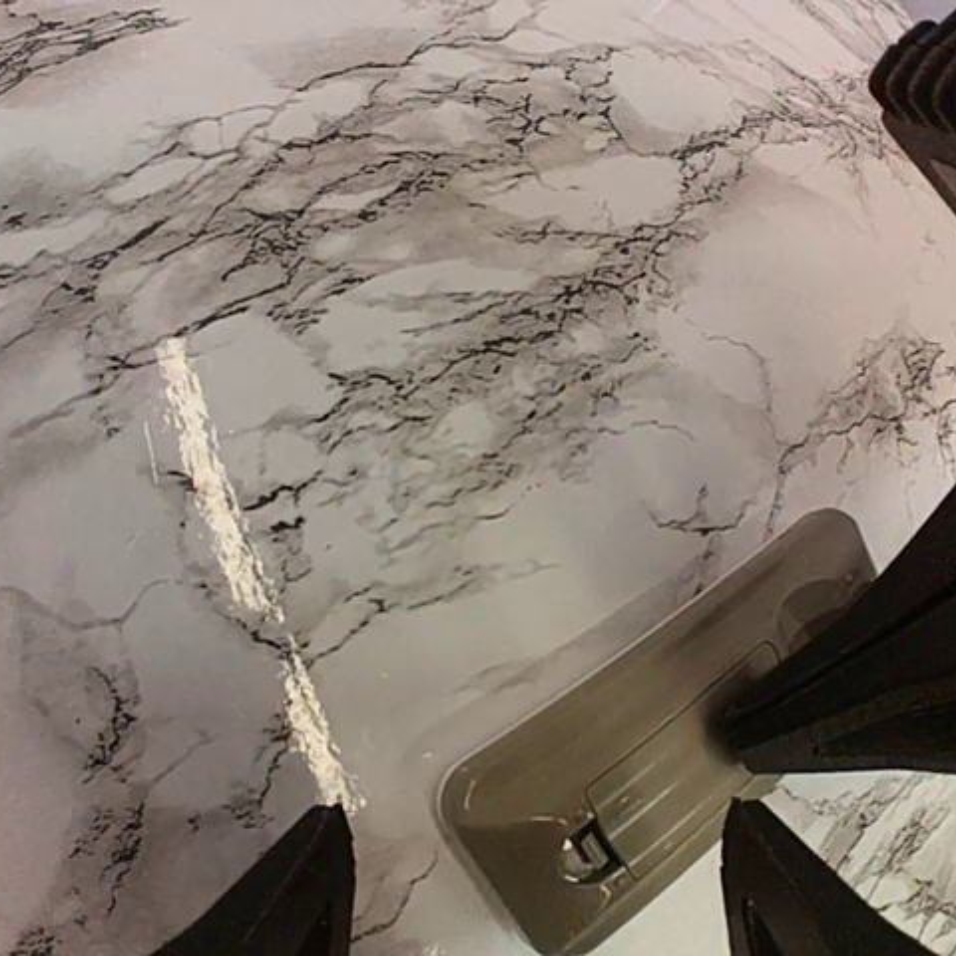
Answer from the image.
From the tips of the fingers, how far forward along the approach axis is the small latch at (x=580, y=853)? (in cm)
1.2

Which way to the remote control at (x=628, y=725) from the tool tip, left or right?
right

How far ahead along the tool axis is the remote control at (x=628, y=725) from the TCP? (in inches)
1.3

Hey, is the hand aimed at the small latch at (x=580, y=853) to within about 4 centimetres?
yes

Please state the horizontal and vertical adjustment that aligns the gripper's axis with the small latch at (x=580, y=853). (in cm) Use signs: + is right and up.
(0.8, -2.0)

